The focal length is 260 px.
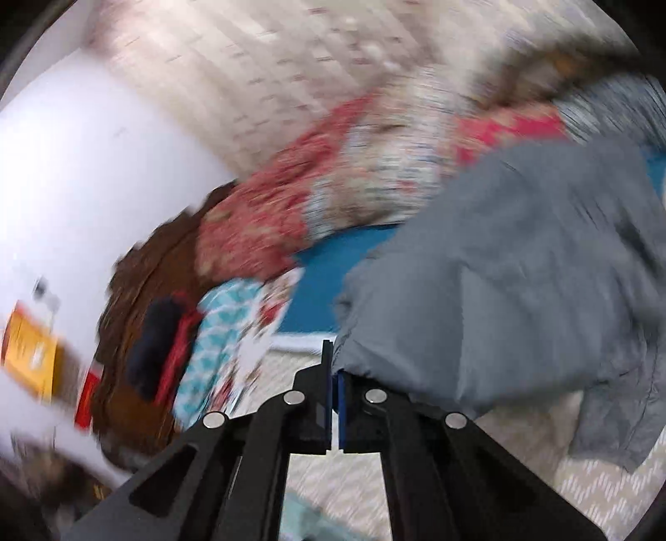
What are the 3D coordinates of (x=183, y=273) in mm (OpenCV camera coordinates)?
(-744, -53, 1106)

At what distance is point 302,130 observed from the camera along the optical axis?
1108mm

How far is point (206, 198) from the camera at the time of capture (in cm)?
127.2

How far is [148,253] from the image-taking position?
1.005 m

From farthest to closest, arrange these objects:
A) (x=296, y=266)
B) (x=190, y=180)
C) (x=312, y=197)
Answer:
1. (x=190, y=180)
2. (x=296, y=266)
3. (x=312, y=197)

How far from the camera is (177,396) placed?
0.779 metres

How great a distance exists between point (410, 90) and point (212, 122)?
1131mm

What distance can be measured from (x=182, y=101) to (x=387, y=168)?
4.580ft

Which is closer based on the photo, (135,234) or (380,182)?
(380,182)

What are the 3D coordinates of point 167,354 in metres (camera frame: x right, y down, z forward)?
(-0.645, 0.269, 0.806)

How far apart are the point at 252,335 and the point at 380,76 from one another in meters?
1.131

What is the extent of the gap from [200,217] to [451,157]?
1256mm

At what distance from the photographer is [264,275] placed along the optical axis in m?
0.957

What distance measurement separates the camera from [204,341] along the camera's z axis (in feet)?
2.886

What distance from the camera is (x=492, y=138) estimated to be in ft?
1.145

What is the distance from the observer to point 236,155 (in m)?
1.331

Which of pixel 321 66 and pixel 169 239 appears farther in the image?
pixel 169 239

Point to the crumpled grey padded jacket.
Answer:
[520, 271]
